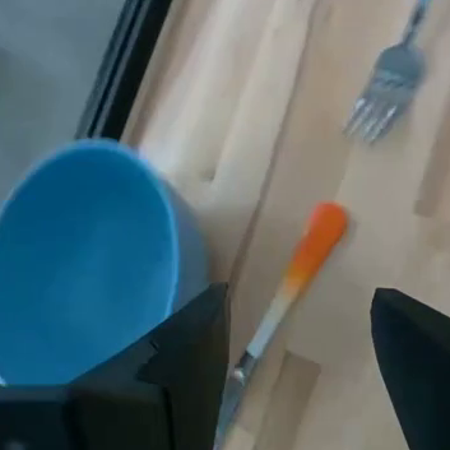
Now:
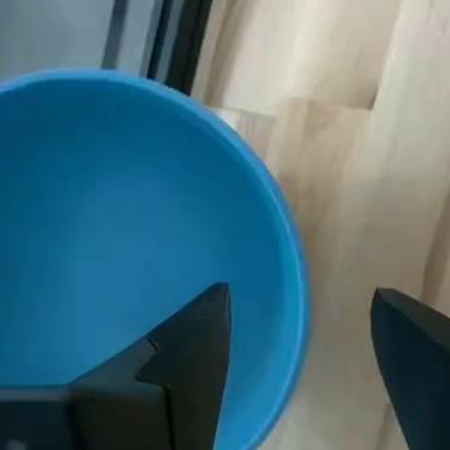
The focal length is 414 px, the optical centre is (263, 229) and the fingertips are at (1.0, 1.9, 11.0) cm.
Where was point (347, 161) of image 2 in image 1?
[195, 212]
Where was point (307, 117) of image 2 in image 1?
[179, 182]
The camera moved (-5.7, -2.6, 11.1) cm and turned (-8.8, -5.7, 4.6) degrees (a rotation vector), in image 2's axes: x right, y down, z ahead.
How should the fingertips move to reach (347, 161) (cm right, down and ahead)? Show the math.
Same point in image 1: (195, 212)
Lens distortion: small
Without the rotation = (195, 212) rotated by (8.8, 5.7, -4.6) degrees = (232, 152)
Disparity in x = 232 - 347 = -115 px
Pixels from centre = 232 - 263 = -31 px
Depth = (focal length * move right - pixels from centre * move ahead) / disparity = (414 * (-5.7) - (-31) * 11.1) / (-115) = (-2359.8 - (-344.1)) / (-115) = -2015.7 / (-115) = 17.5 cm
Right of the camera = (x - centre x) * depth / focal length = (347 - 263) * 17.5 / 414 = 3.6 cm
Down from the camera = (y - centre y) * depth / focal length = (161 - 229) * 17.5 / 414 = -2.9 cm
Offset = (right, down, depth) - fingertips = (3.6, -2.9, 17.5) - (1.0, 1.9, 11.0) = (2.6, -4.8, 6.5) cm
Between the fingers? no
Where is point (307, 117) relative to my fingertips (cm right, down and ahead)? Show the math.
Same point in image 1: (179, 182)
Lens distortion: small
Without the rotation = (179, 182) rotated by (8.8, 5.7, -4.6) degrees = (213, 123)
Disparity in x = 213 - 307 = -94 px
Pixels from centre = 213 - 263 = -50 px
Depth = (focal length * move right - pixels from centre * move ahead) / disparity = (414 * (-5.7) - (-50) * 11.1) / (-94) = (-2359.8 - (-555)) / (-94) = -1804.8 / (-94) = 19.2 cm
Right of the camera = (x - centre x) * depth / focal length = (307 - 263) * 19.2 / 414 = 2.0 cm
Down from the camera = (y - centre y) * depth / focal length = (117 - 229) * 19.2 / 414 = -5.2 cm
Offset = (right, down, depth) - fingertips = (2.0, -5.2, 19.2) - (1.0, 1.9, 11.0) = (1.0, -7.1, 8.2) cm
Between the fingers? no
